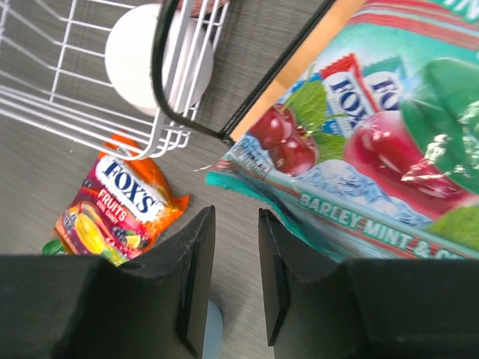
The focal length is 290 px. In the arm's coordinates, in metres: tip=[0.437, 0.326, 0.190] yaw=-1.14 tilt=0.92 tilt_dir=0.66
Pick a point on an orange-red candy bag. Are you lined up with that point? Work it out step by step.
Orange-red candy bag: pixel (123, 205)
Going straight down, the gripper lands at: (282, 199)
Gap right in the picture ~ -0.167 m
Gap up in the picture ~ -0.010 m
Picture right, in the arm's axes = (cos(yaw), sin(yaw)) = (cos(-1.14), sin(-1.14)) = (0.418, -0.909)
Picture up, in the arm's axes = (-sin(yaw), cos(yaw)) = (0.909, 0.418)
Move = gap right * picture right + gap up * picture up = -0.167 * (0.418, -0.909) + (-0.010) * (0.909, 0.418) = (-0.079, 0.148) m
Target = tip + move = (0.437, 0.326) + (-0.079, 0.148) = (0.358, 0.474) m
Distance to move = sqrt((-0.079)**2 + 0.148**2) = 0.168 m
Lined up (within 0.02 m)? 0.168 >= 0.02, so no
